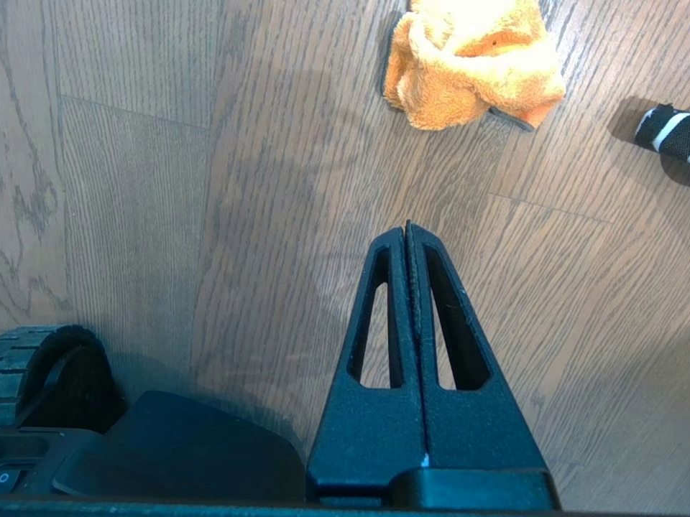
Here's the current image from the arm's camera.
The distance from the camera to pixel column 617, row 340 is 47.4 centimeters.
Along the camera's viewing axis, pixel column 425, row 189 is 42.0 centimeters out.
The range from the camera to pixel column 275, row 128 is 41.0 centimeters.
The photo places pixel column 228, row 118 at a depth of 40.9 centimeters.
